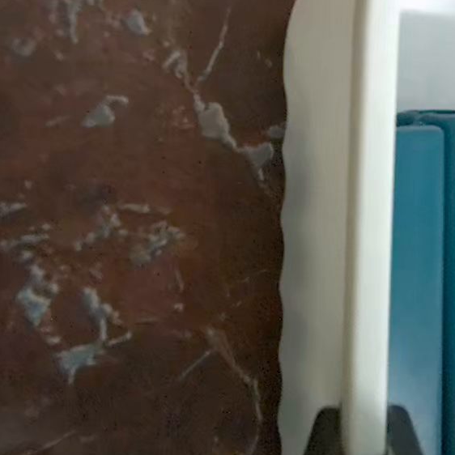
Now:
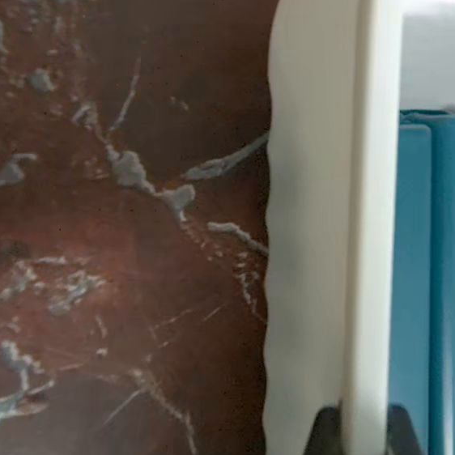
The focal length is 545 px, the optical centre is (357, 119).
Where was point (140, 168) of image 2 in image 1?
[224, 121]
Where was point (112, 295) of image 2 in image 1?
[192, 249]
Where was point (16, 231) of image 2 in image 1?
[104, 174]
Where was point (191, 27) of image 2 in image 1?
out of view
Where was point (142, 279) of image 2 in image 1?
[219, 235]
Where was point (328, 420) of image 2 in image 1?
on the gripper
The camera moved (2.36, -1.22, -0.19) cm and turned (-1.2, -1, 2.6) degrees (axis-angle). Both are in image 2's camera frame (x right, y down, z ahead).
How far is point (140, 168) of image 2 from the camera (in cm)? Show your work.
In image 1: (224, 121)
Lens distortion: small
Corrected for the turn = (224, 121) rotated by (1.2, 1, -2.6) degrees = (234, 115)
Shift in x = 234 - 140 = 94 px
Pixels from centre = 234 - 357 = -123 px
Depth = (focal length * move right - pixels from centre * move ahead) / shift = (545 * 2.36 - (-123) * (-0.19)) / 94 = (1286.2 - 23.37) / 94 = 1262.83 / 94 = 13.4 cm
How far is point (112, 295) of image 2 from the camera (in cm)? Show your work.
In image 1: (192, 249)
Lens distortion: small, but non-square pixels can throw off triangulation
Depth: about 13.2 cm
